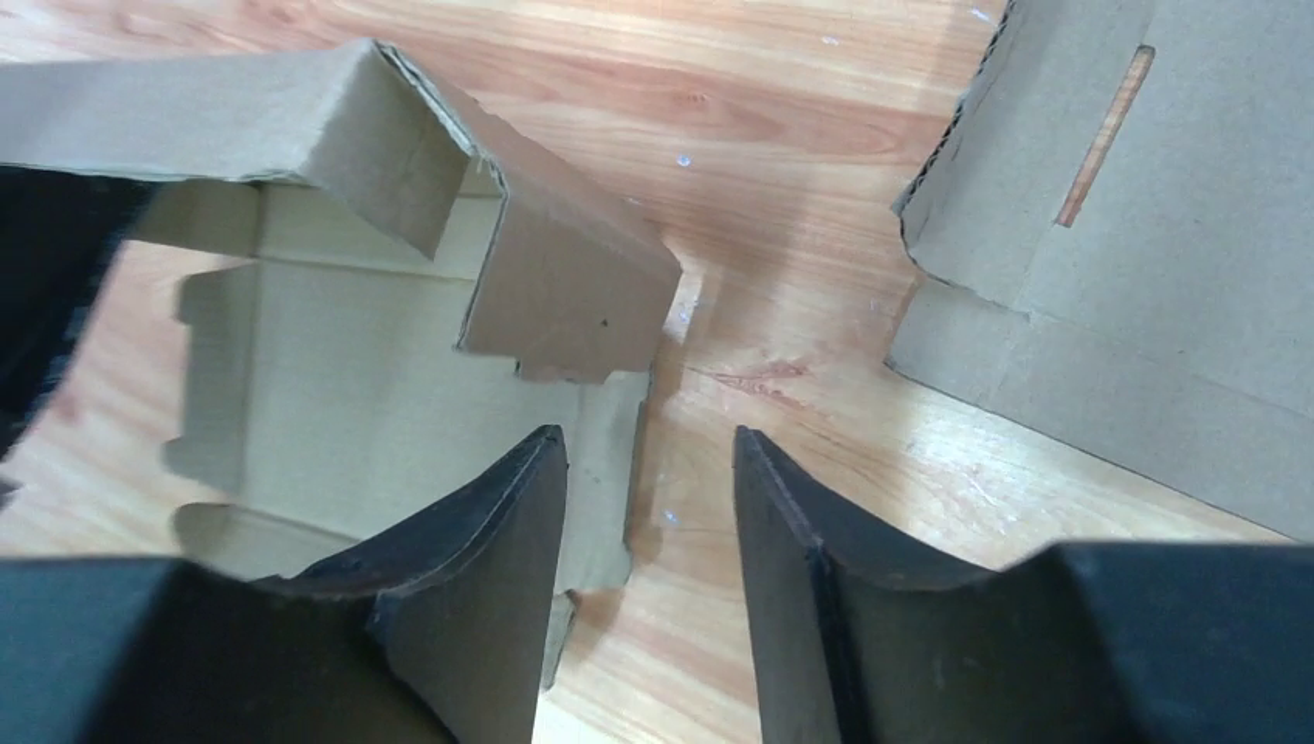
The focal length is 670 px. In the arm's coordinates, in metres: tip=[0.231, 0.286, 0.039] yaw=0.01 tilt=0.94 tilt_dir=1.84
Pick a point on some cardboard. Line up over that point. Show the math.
Cardboard: at (1114, 326)
Spot straight below the gripper: (662, 438)
Error right in the picture ~ 0.101 m
Error up in the picture ~ 0.027 m
Picture right, in the arm's axes = (cos(yaw), sin(yaw)) = (cos(0.01), sin(0.01)) = (1.000, 0.010)
Picture up, in the arm's axes = (-sin(yaw), cos(yaw)) = (-0.010, 1.000)
Move = error right * picture right + error up * picture up = 0.101 * (1.000, 0.010) + 0.027 * (-0.010, 1.000) = (0.101, 0.028) m
New position = tip + move = (0.231, 0.286) + (0.101, 0.028) = (0.332, 0.314) m
Length of the move = sqrt(0.101**2 + 0.028**2) = 0.105 m
Lined up before moving (within 0.02 m)? 0.105 >= 0.02, so no
